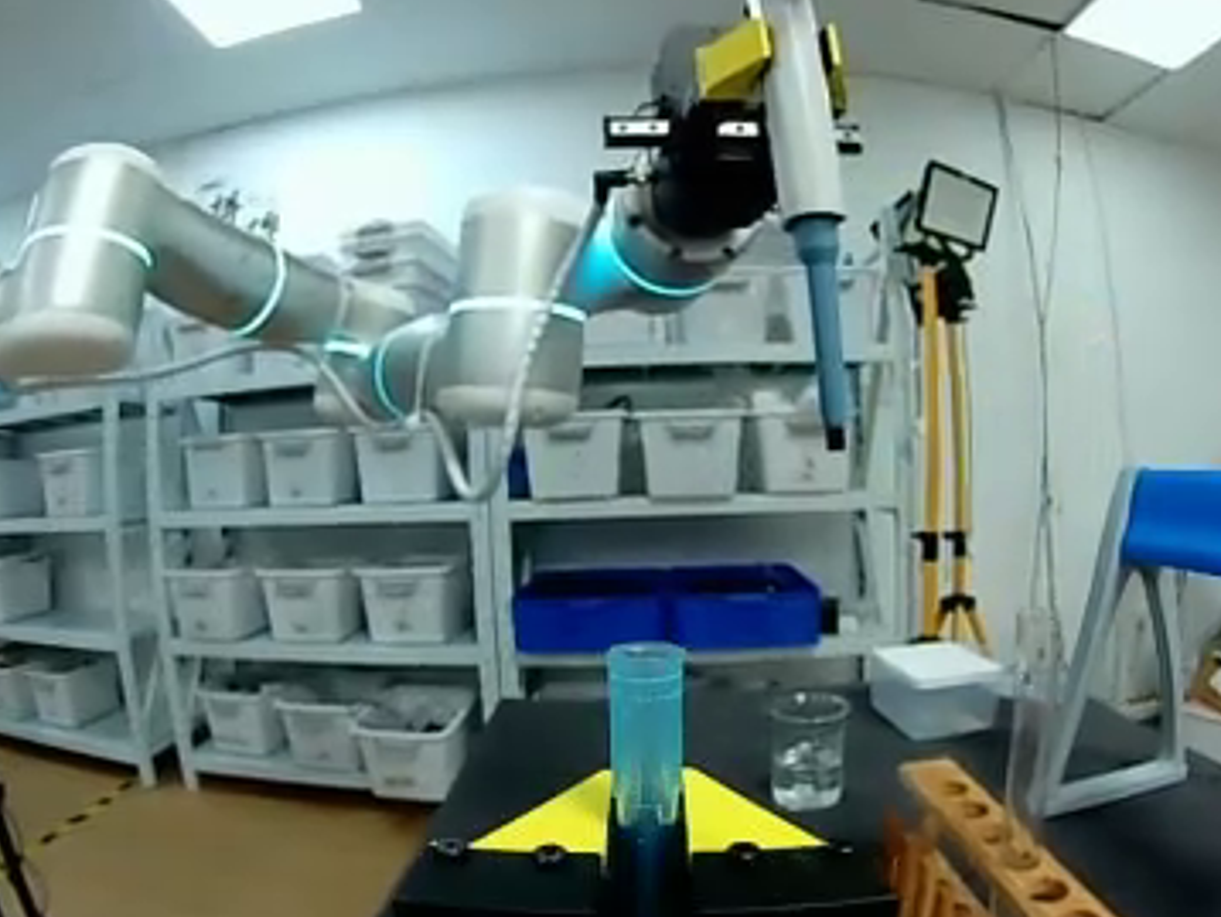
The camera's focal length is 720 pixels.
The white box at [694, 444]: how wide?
24.4 centimeters
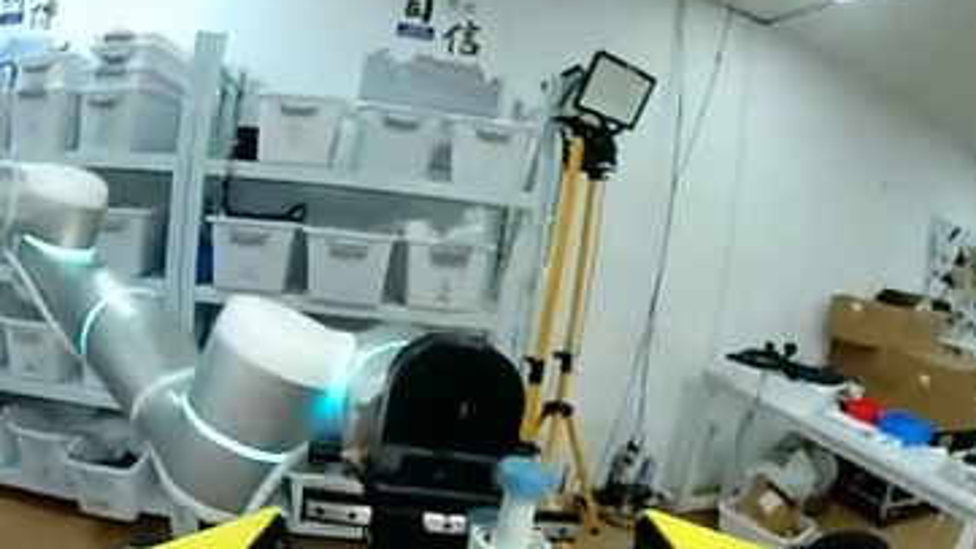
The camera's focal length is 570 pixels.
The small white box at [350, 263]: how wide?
23.8 centimeters
